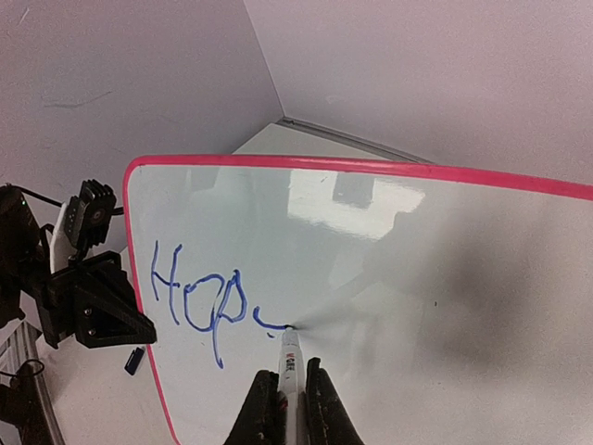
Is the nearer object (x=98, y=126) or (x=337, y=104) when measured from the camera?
(x=98, y=126)

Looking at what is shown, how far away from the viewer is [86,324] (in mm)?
224

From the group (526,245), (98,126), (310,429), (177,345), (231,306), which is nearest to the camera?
(310,429)

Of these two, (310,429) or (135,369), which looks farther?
(135,369)

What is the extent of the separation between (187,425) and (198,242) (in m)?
0.192

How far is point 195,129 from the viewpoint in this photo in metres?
0.597

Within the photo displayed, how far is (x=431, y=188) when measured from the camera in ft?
0.400

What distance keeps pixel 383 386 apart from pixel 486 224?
0.323 feet

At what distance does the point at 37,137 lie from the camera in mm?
393

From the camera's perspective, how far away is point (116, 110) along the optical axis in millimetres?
472

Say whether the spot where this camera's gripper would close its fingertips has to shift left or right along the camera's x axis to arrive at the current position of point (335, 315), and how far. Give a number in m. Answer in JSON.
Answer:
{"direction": "right", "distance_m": 0.021}

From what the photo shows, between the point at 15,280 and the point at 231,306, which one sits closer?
the point at 231,306

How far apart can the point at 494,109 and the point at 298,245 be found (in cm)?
37.9

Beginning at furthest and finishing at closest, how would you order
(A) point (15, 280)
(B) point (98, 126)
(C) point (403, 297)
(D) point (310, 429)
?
1. (B) point (98, 126)
2. (A) point (15, 280)
3. (C) point (403, 297)
4. (D) point (310, 429)

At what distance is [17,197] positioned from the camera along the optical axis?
0.743 ft

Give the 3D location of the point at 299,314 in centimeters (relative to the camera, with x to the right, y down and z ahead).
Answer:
(0.5, 4.9, 16.5)

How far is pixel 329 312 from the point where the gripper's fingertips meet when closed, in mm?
65

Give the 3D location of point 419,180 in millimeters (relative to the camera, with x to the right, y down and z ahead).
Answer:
(53, -17, 123)

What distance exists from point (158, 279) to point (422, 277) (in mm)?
169

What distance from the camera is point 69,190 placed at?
465 millimetres

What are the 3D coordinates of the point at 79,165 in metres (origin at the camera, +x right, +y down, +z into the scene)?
(-0.364, -0.099, 0.464)

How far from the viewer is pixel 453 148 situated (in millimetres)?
457

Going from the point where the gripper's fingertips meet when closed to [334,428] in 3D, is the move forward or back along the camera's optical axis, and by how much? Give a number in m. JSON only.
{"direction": "back", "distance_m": 0.030}

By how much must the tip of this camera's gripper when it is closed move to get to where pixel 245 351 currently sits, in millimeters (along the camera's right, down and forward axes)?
(-31, 30, 95)

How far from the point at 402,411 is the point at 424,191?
12.0 centimetres

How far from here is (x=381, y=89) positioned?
18.97 inches

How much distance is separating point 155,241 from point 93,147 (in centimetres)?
39.4
